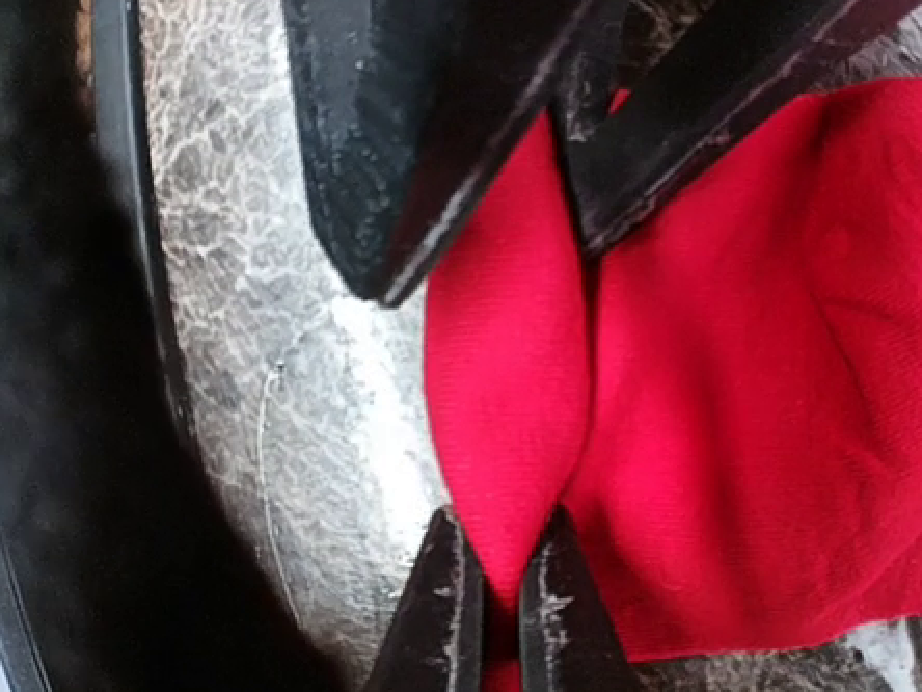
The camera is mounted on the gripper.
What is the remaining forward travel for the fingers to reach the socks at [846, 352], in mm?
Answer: Approx. 14 millimeters.
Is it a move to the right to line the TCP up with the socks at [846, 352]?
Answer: yes
